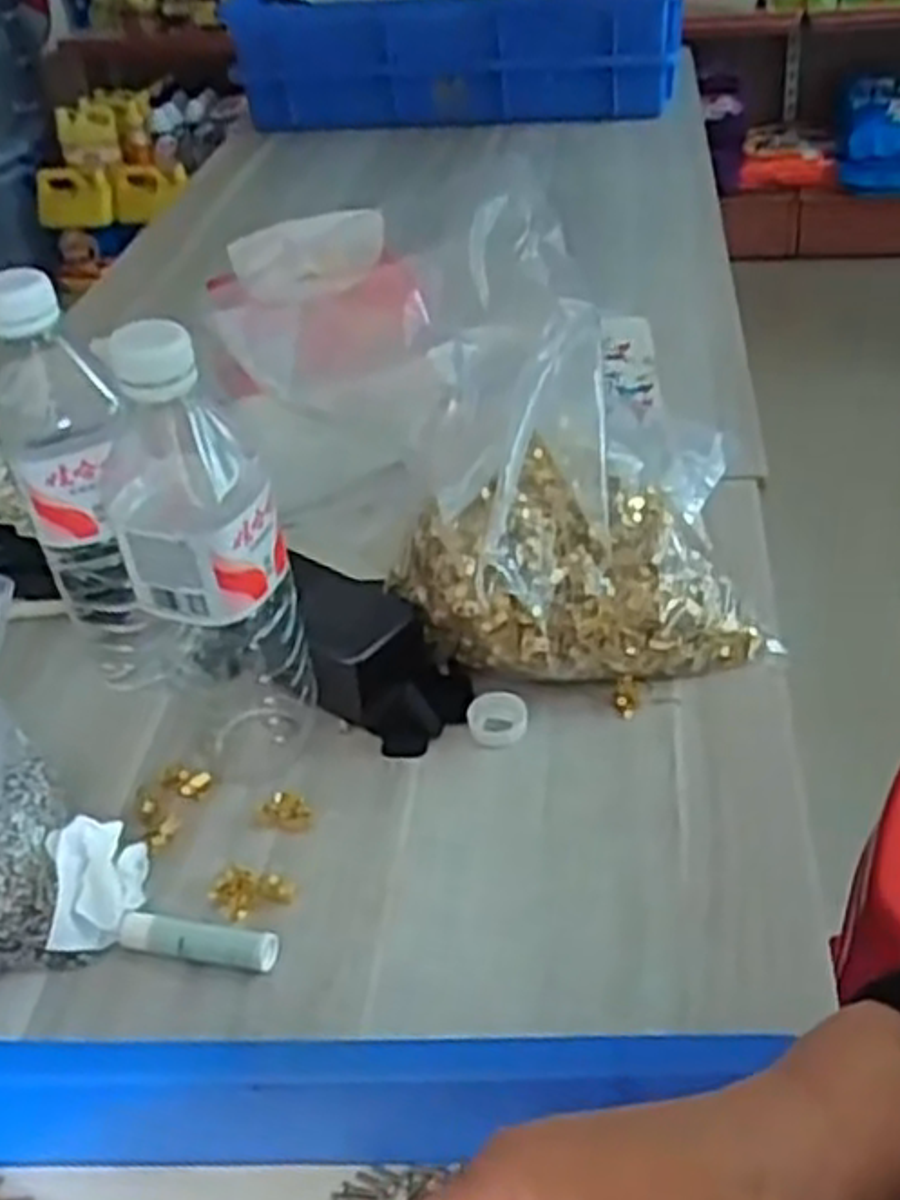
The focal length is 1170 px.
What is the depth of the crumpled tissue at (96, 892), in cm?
50.9
